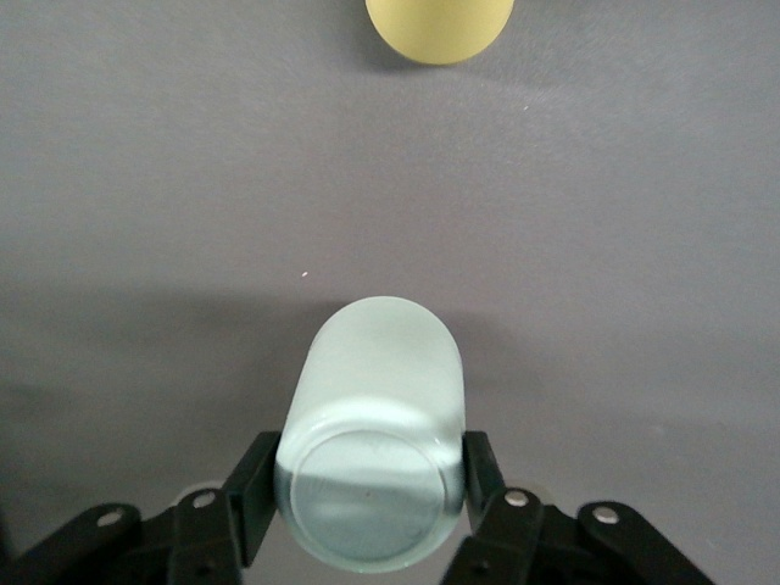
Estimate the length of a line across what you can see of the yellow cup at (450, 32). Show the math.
Real size ≈ 6.0 cm
Edges: (379, 32), (500, 32)
Size in pixels = 500 - 379 = 121 px
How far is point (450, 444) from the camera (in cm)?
13.0
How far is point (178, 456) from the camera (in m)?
0.291
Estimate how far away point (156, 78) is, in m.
0.249
